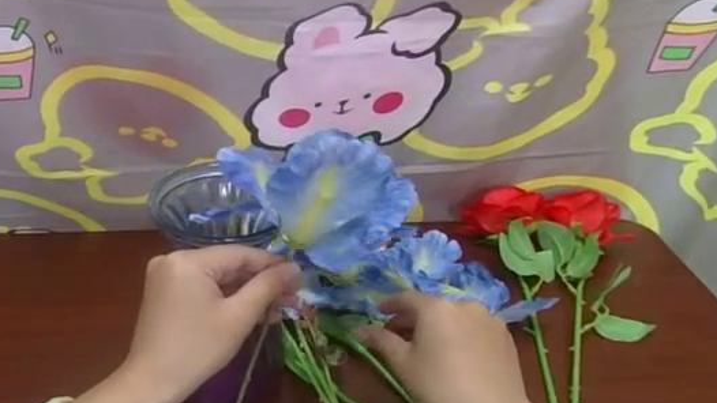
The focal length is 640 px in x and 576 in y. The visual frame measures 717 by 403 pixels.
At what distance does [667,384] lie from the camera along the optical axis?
0.614m

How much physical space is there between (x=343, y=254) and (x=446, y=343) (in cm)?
14.6

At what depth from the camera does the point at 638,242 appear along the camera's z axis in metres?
0.801

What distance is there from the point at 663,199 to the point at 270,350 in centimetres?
48.0

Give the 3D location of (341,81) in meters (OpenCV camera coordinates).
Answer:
(-0.017, -0.123, 0.625)

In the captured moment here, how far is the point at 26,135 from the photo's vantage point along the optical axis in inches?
22.79

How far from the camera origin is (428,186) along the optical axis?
0.758 metres

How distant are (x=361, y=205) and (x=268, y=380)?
0.890ft

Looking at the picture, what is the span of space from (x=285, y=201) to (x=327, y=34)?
0.278 metres

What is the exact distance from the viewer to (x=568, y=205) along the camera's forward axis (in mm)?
764

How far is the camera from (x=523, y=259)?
2.319 feet

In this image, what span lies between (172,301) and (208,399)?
0.236 metres

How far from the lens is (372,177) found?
363 millimetres

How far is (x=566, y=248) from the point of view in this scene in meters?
0.735

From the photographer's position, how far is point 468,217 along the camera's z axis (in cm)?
76.2

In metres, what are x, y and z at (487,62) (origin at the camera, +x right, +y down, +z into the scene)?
(0.112, -0.141, 0.664)

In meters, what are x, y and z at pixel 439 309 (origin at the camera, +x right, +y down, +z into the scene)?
(0.050, 0.078, 0.435)
